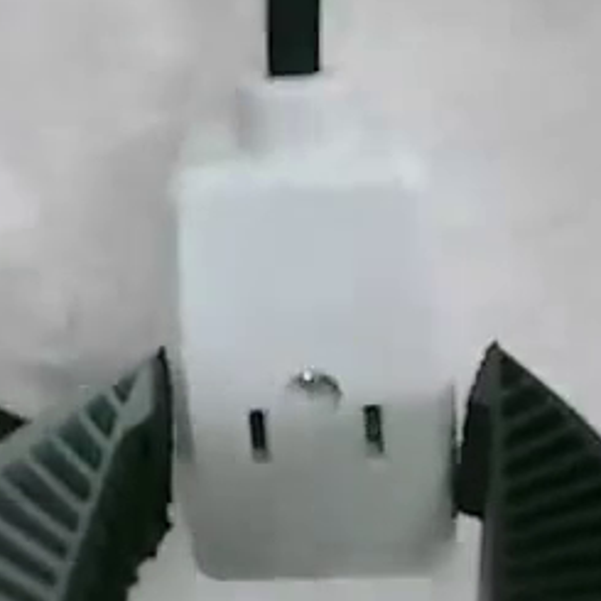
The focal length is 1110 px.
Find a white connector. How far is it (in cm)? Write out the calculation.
Location: (315, 391)
Edge pixels: (180, 327), (435, 327)
Apparent span = 435 - 180 = 255 px
True span ≈ 2.4 cm
Depth = focal length · true span / apparent span = 1110 · 2.4 / 255 = 10.4 cm
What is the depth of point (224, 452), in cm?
10.8
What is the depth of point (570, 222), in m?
0.115
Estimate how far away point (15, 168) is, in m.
0.114
